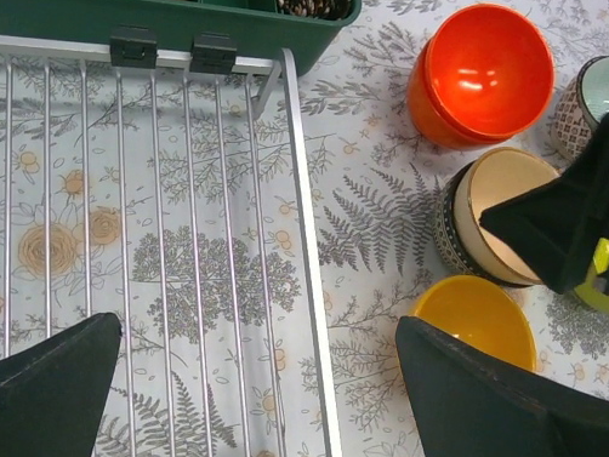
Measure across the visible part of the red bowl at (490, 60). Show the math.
Physical size ~ 11.2 cm
Edges: (442, 24), (536, 118)
Apparent size = sqrt((536 - 442)**2 + (118 - 24)**2) = 133 px
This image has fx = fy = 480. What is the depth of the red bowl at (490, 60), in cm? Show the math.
Distance from the camera = focal length * physical size / apparent size = 480 * 11.2 / 133 = 40.4 cm
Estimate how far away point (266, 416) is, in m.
0.356
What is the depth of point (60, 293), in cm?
33.5
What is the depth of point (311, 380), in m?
0.371
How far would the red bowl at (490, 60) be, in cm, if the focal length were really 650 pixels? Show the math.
Distance from the camera = focal length * physical size / apparent size = 650 * 11.2 / 133 = 54.7 cm
